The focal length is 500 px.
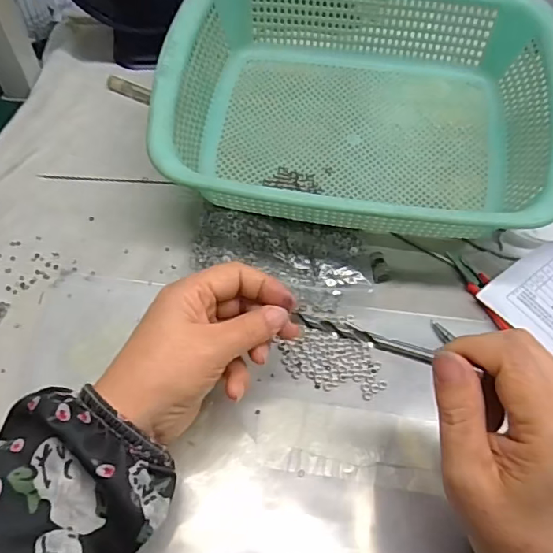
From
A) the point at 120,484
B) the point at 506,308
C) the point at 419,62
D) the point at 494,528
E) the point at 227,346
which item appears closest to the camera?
the point at 494,528

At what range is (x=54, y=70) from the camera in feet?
1.63

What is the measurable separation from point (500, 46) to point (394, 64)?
0.09m

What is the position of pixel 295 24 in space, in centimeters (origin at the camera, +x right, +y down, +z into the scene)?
(1.7, -22.9, 44.8)

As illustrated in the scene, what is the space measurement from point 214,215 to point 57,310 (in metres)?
0.14

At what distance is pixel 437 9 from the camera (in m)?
0.42

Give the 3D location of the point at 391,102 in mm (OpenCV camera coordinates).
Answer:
(103, -156, 441)

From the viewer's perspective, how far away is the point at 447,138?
0.42 metres

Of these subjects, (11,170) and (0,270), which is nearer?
(0,270)

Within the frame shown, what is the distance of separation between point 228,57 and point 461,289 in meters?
0.29

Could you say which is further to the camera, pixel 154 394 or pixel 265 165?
pixel 265 165

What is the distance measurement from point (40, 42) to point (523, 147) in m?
0.49

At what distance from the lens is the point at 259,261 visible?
0.39 m

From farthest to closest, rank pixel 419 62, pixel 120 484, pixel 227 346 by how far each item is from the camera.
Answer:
pixel 419 62 > pixel 227 346 > pixel 120 484

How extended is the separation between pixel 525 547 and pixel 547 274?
0.761ft

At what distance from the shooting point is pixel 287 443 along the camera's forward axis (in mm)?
313

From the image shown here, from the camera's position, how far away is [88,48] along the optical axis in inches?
20.87

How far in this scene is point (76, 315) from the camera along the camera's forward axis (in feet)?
1.18

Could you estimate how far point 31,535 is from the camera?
8.81 inches

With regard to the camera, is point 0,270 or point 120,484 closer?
point 120,484

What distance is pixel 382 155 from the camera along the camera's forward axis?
0.42 meters

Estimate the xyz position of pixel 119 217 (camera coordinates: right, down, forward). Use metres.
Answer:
(-0.129, -0.048, 0.411)

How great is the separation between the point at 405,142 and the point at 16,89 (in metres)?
0.36
